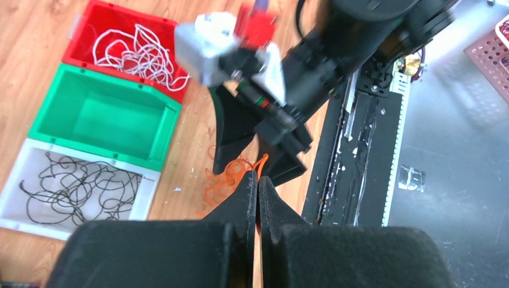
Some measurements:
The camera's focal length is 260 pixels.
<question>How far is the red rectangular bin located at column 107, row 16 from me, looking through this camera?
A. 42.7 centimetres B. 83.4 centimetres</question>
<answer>A.</answer>
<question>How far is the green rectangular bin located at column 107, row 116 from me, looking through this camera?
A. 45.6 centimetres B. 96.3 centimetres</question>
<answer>A.</answer>
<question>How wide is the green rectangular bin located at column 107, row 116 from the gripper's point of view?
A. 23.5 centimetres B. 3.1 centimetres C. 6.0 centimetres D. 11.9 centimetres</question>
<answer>D.</answer>
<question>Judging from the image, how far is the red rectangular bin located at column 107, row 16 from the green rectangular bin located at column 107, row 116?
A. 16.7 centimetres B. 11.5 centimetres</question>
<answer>A.</answer>
